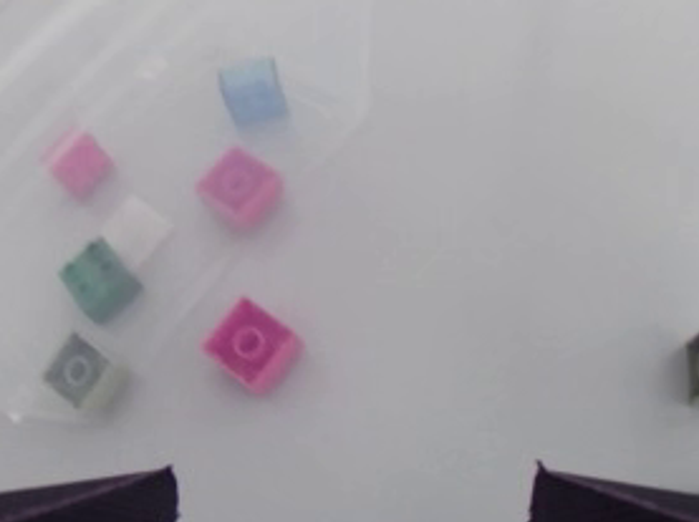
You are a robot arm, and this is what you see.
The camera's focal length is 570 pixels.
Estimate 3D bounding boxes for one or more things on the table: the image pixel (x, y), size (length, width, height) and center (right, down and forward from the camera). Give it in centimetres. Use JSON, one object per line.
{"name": "bright pink toy block", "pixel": [251, 344], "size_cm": [3.6, 3.2, 2.1], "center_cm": [-4.1, 4.0, 25.2]}
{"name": "bright pink toy block", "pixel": [240, 187], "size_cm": [3.6, 3.4, 2.6], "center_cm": [-5.3, -3.3, 28.8]}

